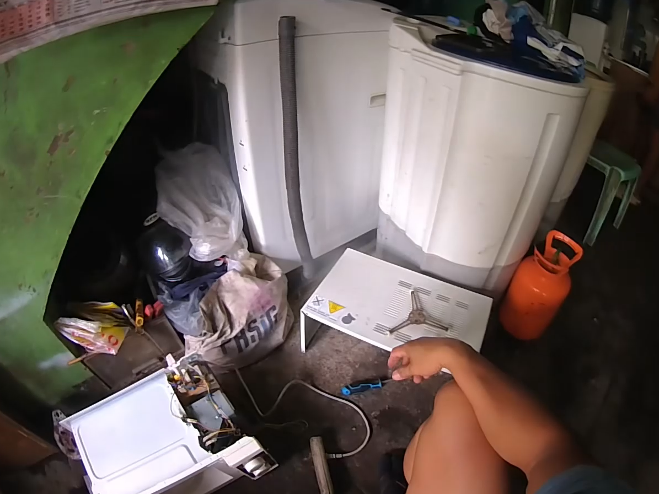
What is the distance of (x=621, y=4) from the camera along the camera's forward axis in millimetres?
1103

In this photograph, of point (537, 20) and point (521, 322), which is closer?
point (537, 20)

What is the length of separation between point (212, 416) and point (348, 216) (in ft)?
2.38

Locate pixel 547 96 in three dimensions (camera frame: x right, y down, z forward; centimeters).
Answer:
(44.4, -30.6, 54.1)

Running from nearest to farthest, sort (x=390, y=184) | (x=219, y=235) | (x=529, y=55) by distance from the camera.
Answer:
(x=529, y=55) → (x=219, y=235) → (x=390, y=184)

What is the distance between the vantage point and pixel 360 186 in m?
1.08

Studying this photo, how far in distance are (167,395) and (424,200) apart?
2.620ft

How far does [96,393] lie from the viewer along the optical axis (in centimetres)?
77.4

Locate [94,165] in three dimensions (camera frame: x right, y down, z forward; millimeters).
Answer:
(-458, -145, 527)

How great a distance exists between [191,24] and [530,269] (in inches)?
42.31

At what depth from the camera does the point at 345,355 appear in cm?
101.8

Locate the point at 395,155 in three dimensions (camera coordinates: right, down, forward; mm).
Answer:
(182, -254, 909)

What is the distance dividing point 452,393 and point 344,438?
0.48m

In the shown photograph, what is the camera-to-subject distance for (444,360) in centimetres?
48.6

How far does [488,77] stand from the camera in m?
0.55

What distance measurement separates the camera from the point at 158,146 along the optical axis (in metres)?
0.93

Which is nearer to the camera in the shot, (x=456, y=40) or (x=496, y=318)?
(x=456, y=40)

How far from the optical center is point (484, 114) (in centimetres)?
60.2

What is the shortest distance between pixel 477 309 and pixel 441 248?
0.20m

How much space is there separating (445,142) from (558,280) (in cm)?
52.4

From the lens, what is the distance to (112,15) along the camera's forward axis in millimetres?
344

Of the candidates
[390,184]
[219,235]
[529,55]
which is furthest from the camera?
[390,184]

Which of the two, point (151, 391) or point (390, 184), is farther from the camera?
point (390, 184)
